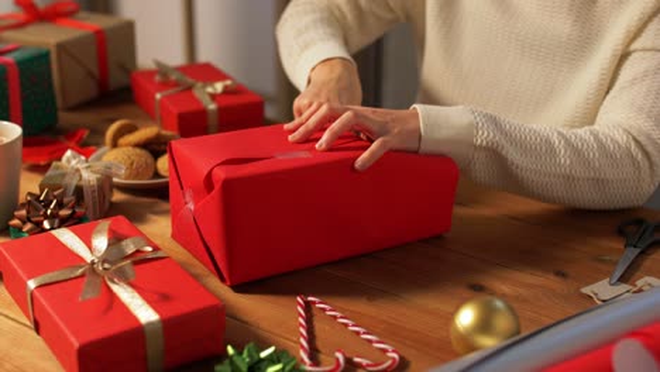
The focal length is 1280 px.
- distance from camera to the plate of cookies at (137, 154): 1.68 m
- distance from camera to the white plate at (129, 182): 1.66 m
- distance from camera to the large red wrapped present at (299, 202): 1.46 m
- distance from camera to the cookie at (133, 162): 1.67 m
- distance from camera to the gold christmas ornament ball at (483, 324): 1.30 m
- distance from camera to point (209, 181): 1.45 m
